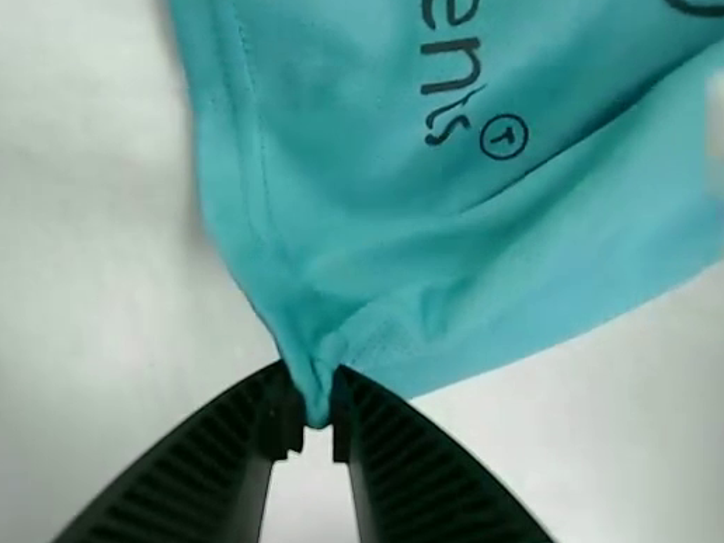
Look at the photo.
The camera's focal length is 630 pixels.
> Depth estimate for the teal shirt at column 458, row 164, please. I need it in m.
About 0.161m.
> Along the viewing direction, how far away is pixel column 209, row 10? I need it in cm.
Looks like 14.7cm.
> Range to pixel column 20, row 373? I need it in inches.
The camera is 7.6in from pixel column 20, row 373.
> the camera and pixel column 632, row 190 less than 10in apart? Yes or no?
yes
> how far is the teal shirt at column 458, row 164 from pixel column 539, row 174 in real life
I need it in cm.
roughly 2.0cm
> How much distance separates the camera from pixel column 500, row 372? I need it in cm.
I'd estimate 19.8cm.
